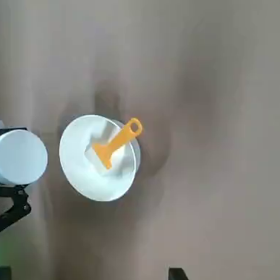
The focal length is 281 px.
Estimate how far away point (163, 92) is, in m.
0.352
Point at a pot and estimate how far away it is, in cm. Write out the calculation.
Location: (17, 157)
Endpoints: (12, 130), (19, 184)
Span in pixels = √((19 − 12)² + (184 − 130)²) = 54 px
Real span ≈ 5.2 cm
Distance from the camera = focal length × real span / span in pixels = 281 × 5.2 / 54 = 27.1 cm
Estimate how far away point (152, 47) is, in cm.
34.3
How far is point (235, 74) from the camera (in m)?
0.308
